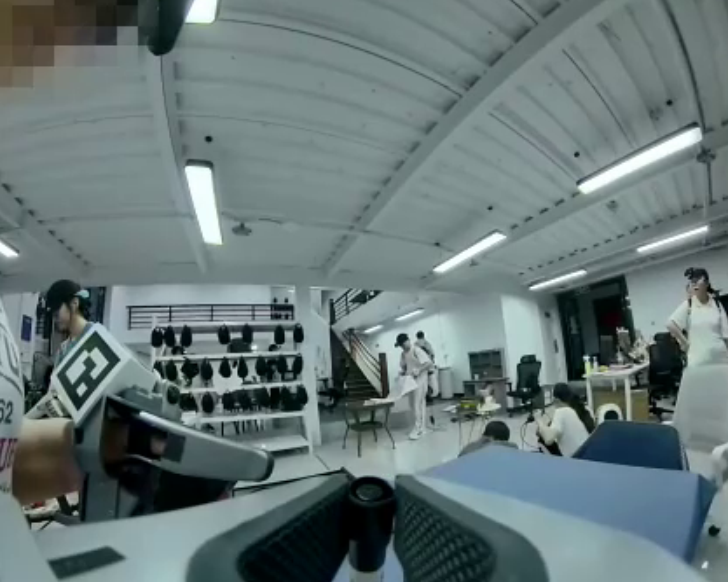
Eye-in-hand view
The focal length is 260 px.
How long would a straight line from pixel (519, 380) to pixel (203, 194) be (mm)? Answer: Somewhere around 5243 mm.
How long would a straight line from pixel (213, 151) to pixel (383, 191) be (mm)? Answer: Somewhere around 1550 mm.
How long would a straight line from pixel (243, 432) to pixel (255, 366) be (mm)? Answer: Somewhere around 1388 mm.
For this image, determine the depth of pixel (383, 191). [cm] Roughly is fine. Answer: Maybe 261 cm.
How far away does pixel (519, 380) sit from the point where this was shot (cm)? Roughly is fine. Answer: Roughly 417 cm.
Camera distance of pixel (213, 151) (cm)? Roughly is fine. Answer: That's 189 cm.
